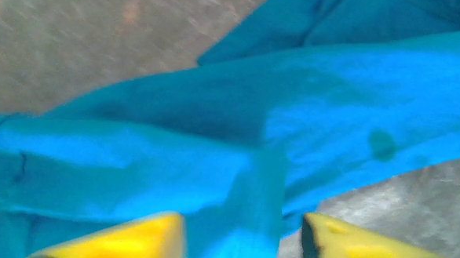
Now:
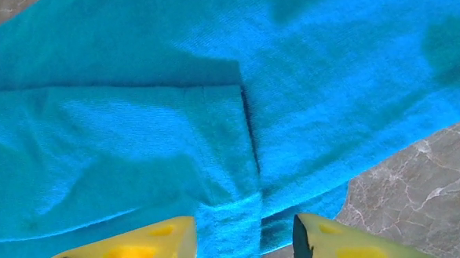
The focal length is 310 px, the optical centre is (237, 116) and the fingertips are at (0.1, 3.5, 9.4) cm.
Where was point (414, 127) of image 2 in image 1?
[361, 176]
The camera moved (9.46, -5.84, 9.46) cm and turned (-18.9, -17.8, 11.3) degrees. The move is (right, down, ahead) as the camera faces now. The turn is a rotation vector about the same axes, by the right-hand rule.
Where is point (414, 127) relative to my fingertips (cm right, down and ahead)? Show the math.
In image 1: (361, 176)
Lens distortion: small
Corrected for the turn = (361, 176) rotated by (18.9, 17.8, -11.3) degrees = (495, 32)
Disparity in y = 32 - 127 = -95 px
Pixels from centre = 32 - 116 = -84 px
Depth = (focal length * move down - pixels from centre * move ahead) / disparity = (310 * (-5.84) - (-84) * 9.46) / (-95) = (-1810.4 - (-794.64)) / (-95) = -1015.76 / (-95) = 10.7 cm
Right of the camera = (x - centre x) * depth / focal length = (414 - 237) * 10.7 / 310 = 6.1 cm
Down from the camera = (y - centre y) * depth / focal length = (127 - 116) * 10.7 / 310 = 0.4 cm
Offset = (right, down, depth) - fingertips = (6.1, 0.4, 10.7) - (0.1, 3.5, 9.4) = (6.0, -3.1, 1.3) cm
Between the fingers? no
